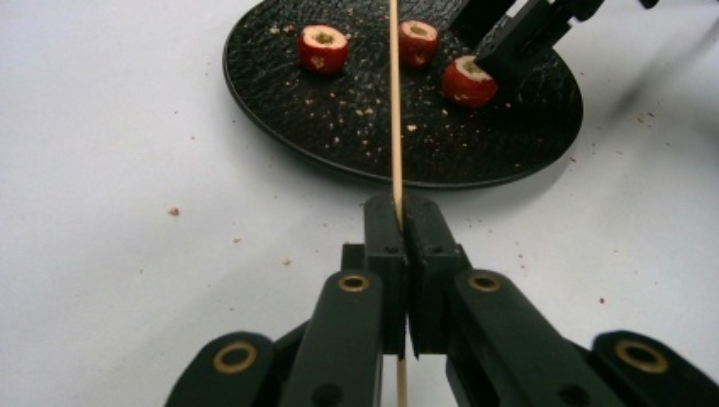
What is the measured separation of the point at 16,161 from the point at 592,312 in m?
0.265

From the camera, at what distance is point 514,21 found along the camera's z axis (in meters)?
0.182

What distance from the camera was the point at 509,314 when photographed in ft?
0.200

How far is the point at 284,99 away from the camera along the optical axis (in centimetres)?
19.4

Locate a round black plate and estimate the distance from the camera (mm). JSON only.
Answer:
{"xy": [339, 119], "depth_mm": 193}

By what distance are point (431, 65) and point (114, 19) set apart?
0.219 metres

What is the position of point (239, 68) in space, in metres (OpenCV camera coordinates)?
(-0.064, -0.072, 0.195)

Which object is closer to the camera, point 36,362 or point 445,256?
point 445,256

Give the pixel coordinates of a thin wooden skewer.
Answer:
(394, 102)

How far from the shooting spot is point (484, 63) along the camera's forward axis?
0.194 m

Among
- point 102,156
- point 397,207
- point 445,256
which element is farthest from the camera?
point 102,156

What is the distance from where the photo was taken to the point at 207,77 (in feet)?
0.728

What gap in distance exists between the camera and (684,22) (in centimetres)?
34.8

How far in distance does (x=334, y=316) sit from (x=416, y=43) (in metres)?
0.202

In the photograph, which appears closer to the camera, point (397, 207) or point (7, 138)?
point (397, 207)

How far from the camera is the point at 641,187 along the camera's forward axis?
20.2 centimetres

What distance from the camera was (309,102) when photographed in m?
0.198

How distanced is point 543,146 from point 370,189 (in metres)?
0.090

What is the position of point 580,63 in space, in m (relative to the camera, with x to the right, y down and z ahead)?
(0.170, -0.108, 0.282)
